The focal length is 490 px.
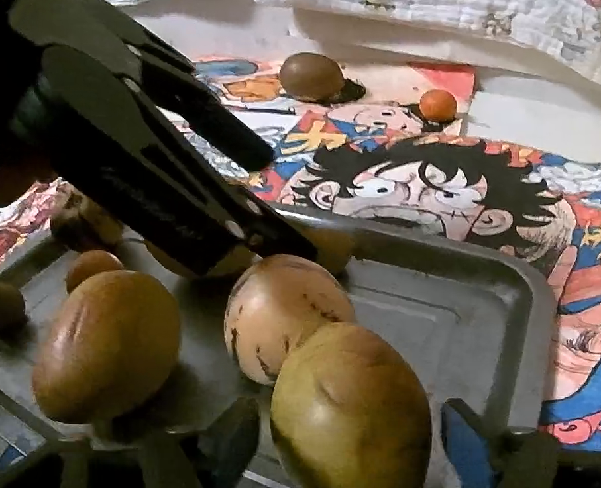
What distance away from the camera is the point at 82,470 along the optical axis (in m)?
0.073

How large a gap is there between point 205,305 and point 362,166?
0.177m

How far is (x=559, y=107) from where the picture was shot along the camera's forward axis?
0.468 metres

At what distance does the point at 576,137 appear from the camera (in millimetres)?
412

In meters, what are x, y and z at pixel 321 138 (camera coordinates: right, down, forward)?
(0.016, -0.089, 0.412)

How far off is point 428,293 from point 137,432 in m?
0.156

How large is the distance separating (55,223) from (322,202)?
0.567ft

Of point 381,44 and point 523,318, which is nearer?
point 523,318

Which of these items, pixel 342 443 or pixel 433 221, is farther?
pixel 433 221

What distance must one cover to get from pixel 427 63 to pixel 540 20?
141 millimetres

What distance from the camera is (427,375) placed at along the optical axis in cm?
20.3

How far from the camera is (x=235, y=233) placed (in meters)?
0.154

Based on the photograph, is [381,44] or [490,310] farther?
[381,44]

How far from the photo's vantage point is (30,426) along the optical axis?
0.176 metres

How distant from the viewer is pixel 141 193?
139mm

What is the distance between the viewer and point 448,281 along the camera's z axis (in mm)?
254

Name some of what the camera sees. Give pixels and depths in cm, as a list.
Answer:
- smooth oval mango [351,429]: 11.9 cm
- metal tray [503,296]: 23.8 cm

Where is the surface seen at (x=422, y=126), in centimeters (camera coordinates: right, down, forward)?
(10.9, -10.9, 43.4)
